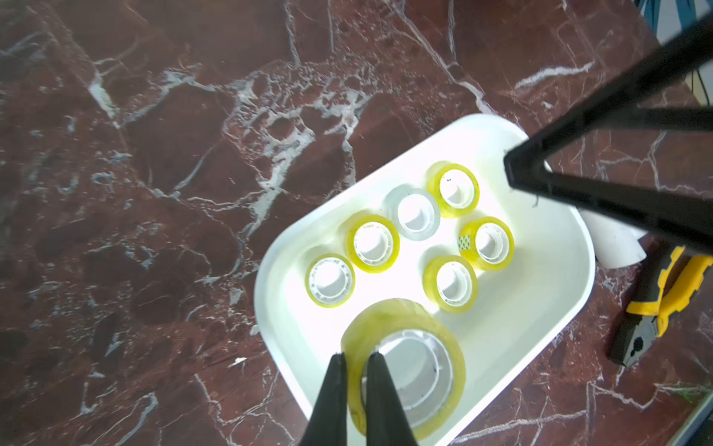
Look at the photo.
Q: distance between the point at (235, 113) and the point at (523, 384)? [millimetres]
roughly 369 millimetres
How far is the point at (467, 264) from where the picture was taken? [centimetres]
roughly 23.0 centimetres
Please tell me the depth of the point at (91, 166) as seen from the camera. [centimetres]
roughly 20.9 centimetres
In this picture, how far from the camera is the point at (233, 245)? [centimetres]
roughly 21.8 centimetres
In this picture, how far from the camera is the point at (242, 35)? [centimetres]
roughly 25.0 centimetres
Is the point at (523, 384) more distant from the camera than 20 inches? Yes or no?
no
